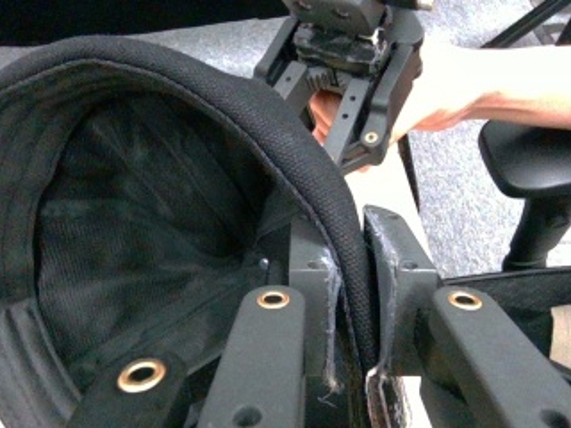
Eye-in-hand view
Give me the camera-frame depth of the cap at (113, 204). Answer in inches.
7.7 inches
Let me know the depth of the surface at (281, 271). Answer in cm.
9.1 centimetres
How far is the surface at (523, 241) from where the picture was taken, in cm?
49.5 centimetres
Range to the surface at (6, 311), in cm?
18.2 centimetres
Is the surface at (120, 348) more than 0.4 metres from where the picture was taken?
no
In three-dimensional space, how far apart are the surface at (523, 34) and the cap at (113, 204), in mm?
1425 millimetres
